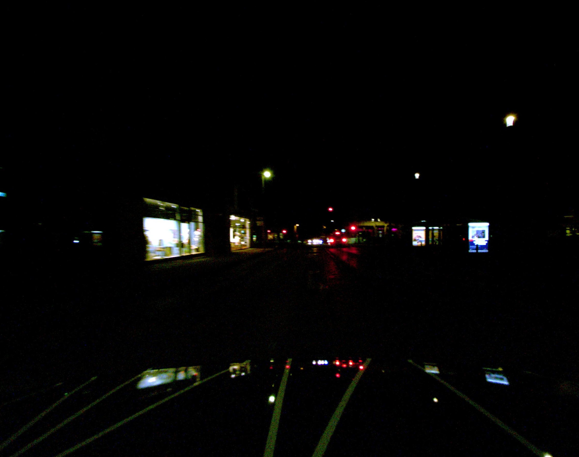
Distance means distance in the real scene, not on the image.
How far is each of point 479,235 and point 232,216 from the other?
771 inches

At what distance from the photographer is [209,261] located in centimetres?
1479

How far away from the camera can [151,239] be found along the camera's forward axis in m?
13.3

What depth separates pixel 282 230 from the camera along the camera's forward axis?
6023 cm

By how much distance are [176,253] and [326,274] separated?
10.7m

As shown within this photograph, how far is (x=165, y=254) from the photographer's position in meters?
13.8

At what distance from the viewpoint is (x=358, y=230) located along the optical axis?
45.7 metres

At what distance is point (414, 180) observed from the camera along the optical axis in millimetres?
46948

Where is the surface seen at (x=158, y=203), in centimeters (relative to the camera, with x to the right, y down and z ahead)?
(-792, -150, 1421)

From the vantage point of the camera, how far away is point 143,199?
38.4ft

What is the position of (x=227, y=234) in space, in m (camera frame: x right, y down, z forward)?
(-5.81, 0.60, 21.83)

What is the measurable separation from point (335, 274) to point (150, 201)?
1087 centimetres

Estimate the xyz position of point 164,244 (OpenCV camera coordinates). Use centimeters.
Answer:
(-772, 98, 1432)

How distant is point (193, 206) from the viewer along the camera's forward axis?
1626 centimetres

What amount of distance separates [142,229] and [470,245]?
19136 millimetres

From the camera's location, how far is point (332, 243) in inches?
1175
